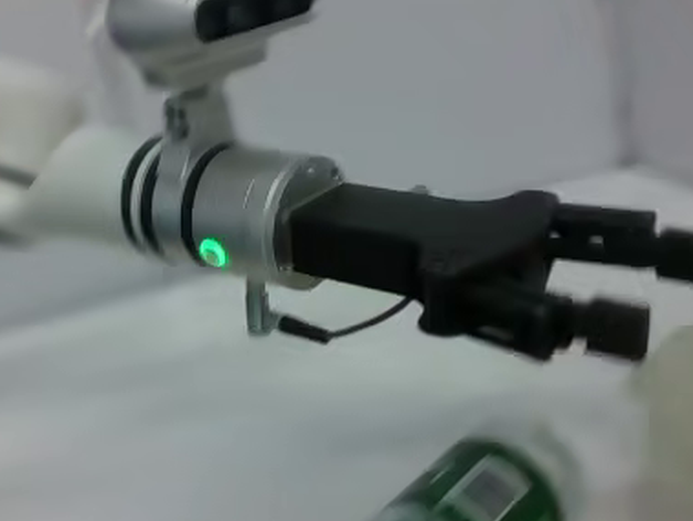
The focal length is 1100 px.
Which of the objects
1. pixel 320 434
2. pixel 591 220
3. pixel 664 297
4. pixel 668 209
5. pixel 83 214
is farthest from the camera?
pixel 668 209

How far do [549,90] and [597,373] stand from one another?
1.213ft

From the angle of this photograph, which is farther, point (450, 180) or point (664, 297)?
point (450, 180)

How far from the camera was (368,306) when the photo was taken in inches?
30.66

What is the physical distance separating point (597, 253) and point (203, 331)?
1.313ft

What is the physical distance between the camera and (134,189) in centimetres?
49.7

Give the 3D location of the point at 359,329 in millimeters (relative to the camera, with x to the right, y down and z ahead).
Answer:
(8, 46, 729)

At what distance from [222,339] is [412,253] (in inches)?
14.53

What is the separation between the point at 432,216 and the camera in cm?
44.1

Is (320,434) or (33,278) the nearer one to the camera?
(320,434)

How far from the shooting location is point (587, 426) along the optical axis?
57.4 cm

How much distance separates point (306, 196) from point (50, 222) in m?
0.143

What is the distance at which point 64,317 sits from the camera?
87.0cm

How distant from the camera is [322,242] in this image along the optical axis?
0.450m

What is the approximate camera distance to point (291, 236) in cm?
45.9

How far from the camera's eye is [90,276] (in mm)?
879

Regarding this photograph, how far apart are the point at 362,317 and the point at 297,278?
0.291 meters

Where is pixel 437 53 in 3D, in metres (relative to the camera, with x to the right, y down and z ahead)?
(0.073, -0.165, 0.898)

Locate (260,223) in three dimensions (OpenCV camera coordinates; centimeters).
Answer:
(-3.6, -1.5, 45.8)

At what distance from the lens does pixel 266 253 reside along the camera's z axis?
46.1cm

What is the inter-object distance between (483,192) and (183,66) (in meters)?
0.526

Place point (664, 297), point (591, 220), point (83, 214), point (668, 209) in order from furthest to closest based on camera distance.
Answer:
1. point (668, 209)
2. point (664, 297)
3. point (83, 214)
4. point (591, 220)

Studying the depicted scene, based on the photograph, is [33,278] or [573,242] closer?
[573,242]
